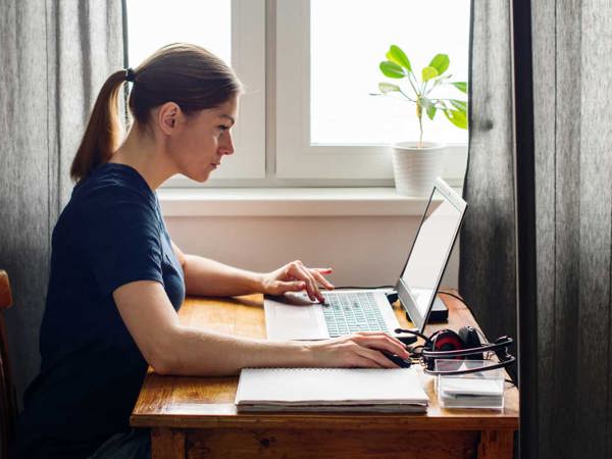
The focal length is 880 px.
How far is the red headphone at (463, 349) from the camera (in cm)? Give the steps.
Edges: (394, 360), (516, 356)
Physical span parallel to the image plane ≈ 21.0 cm
Apparent span = √((516 - 394)² + (360 - 356)²) = 122 px
Distance = focal length · physical span / apparent span = 880 · 21.0 / 122 = 151.5 cm
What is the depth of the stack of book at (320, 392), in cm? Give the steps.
Edges: (236, 389), (425, 390)
Physical span parallel to the image plane ≈ 28.2 cm
Apparent span = √((425 - 236)² + (390 - 389)²) = 189 px
Distance = focal length · physical span / apparent span = 880 · 28.2 / 189 = 131.3 cm
